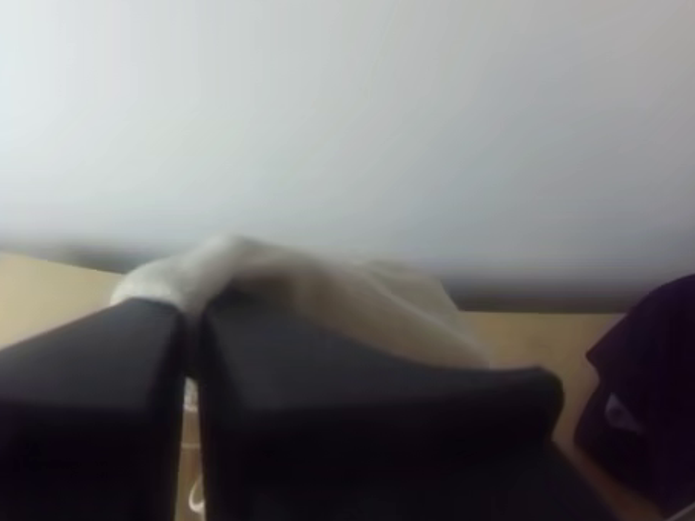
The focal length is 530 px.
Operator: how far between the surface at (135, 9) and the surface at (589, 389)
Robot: about 68.8 centimetres
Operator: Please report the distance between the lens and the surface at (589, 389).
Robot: about 49.9 centimetres
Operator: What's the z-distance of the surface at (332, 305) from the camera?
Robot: about 11.3 centimetres
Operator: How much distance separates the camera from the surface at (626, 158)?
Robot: about 54.8 centimetres
